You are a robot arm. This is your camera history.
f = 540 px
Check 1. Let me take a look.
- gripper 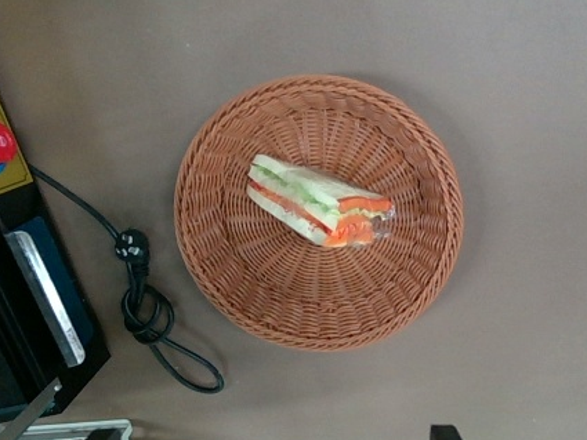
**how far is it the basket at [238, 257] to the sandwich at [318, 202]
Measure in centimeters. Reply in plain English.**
Straight line: 15.2 cm.

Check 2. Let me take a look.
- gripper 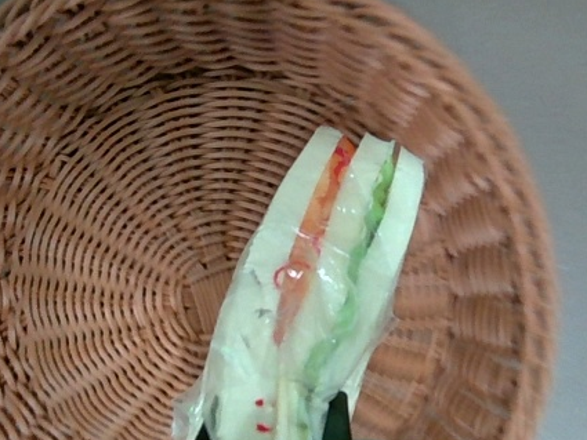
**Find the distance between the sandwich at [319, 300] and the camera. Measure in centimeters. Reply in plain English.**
It's 15.6 cm away.

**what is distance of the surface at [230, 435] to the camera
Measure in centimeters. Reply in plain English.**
13.7 cm, roughly.

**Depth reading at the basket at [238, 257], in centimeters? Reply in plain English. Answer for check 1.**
Its depth is about 60.1 cm.

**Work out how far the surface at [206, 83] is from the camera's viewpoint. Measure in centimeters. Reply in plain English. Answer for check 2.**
Depth: 25.4 cm.

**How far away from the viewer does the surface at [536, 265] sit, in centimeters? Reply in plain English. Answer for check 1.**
Approximately 57.3 cm.

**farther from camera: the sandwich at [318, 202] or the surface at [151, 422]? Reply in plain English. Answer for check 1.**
The surface at [151, 422].

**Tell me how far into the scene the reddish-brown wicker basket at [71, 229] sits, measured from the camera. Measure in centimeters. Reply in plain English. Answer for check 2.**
The camera is 26.2 cm from the reddish-brown wicker basket at [71, 229].

